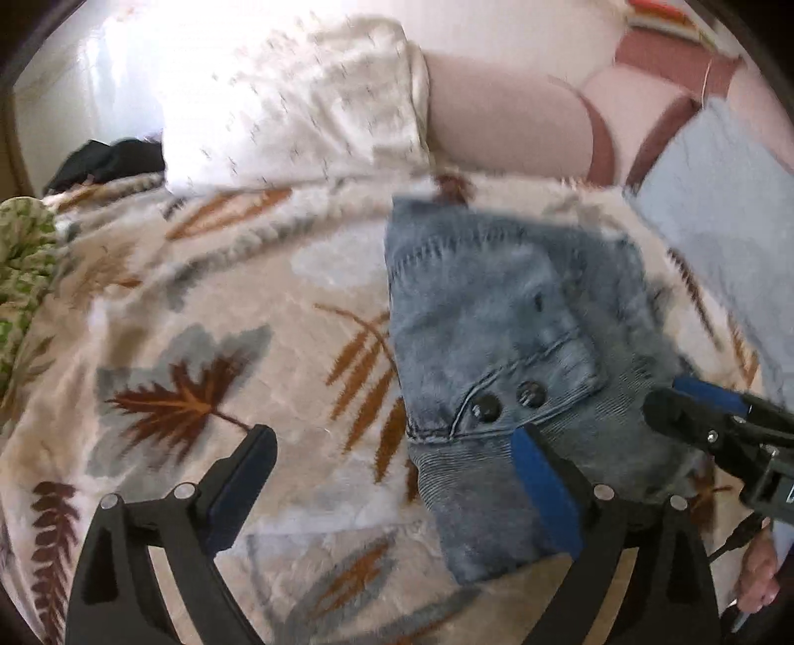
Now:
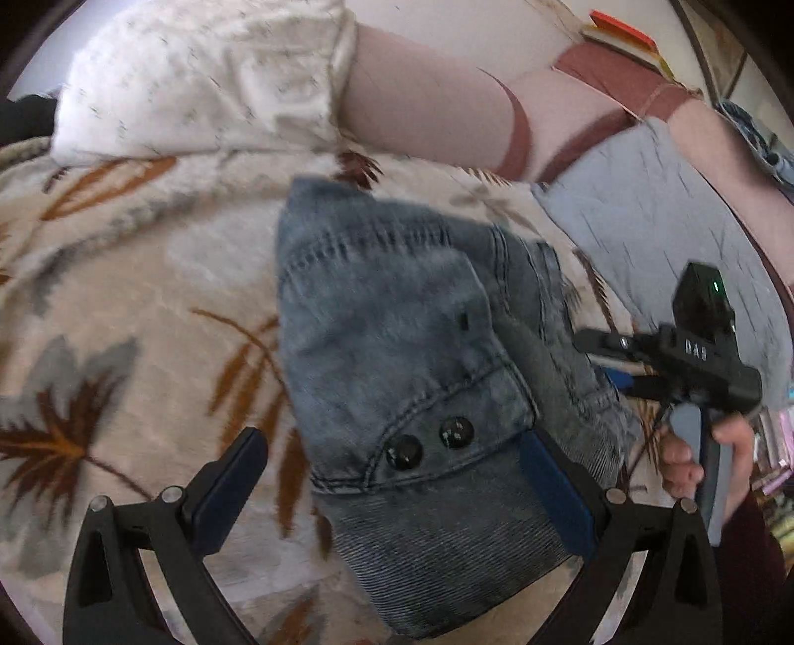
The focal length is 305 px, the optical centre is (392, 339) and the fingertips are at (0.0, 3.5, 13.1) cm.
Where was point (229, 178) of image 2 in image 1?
[340, 202]
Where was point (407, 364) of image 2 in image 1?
[492, 338]
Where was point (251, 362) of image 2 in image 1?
[367, 346]
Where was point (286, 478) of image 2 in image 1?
[388, 436]
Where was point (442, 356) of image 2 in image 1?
[522, 332]
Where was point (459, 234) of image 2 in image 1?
[536, 233]
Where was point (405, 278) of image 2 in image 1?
[489, 270]
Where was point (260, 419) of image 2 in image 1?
[372, 389]
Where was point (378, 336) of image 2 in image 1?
[469, 317]
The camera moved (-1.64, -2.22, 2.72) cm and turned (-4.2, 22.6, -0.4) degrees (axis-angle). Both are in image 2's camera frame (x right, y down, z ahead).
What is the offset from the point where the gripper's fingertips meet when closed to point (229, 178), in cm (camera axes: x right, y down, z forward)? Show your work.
Same point in image 1: (340, 202)
Lens distortion: too large to triangulate
Estimated depth ~ 22.3 cm
Right of the camera ~ -15.0 cm
Down from the camera ~ -14.9 cm
Offset = (right, down, depth) - fingertips = (-15.0, -14.9, 22.3) - (0.0, 3.5, 13.1) = (-15.0, -18.4, 9.2) cm
Would closing now pinch that exact spot? no
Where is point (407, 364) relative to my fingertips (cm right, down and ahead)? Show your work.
Same point in image 1: (492, 338)
Lens distortion: small
With the camera's turn undone = (492, 338) rotated by (4.2, -22.6, 0.4) degrees = (368, 316)
Parallax in y = 316 - 364 = -48 px
Pixels from centre = 316 - 339 = -23 px
Depth = (focal length * move down - pixels from centre * move ahead) / parallax = (305 * (-2.22) - (-23) * 2.72) / (-48) = (-677.1 - (-62.56)) / (-48) = -614.54 / (-48) = 12.8 cm
Right of the camera = (x - centre x) * depth / focal length = (407 - 392) * 12.8 / 305 = 0.6 cm
Down from the camera = (y - centre y) * depth / focal length = (364 - 339) * 12.8 / 305 = 1.0 cm
Offset = (right, down, depth) - fingertips = (0.6, 1.0, 12.8) - (0.0, 3.5, 13.1) = (0.6, -2.5, -0.3) cm
Would closing now pinch that exact spot? no
